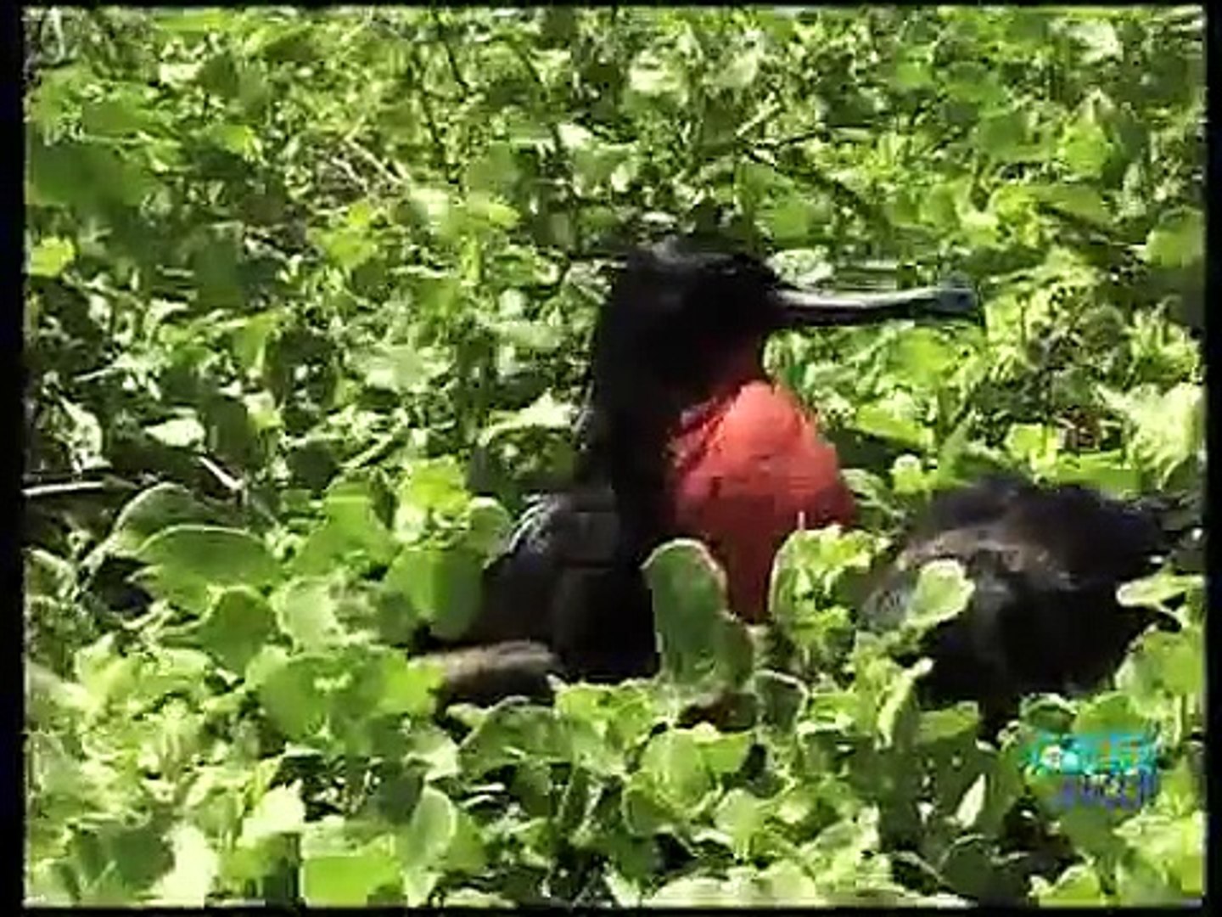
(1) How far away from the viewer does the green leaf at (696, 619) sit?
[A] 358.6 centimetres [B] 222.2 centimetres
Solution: B
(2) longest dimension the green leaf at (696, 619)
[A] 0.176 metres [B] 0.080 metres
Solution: B
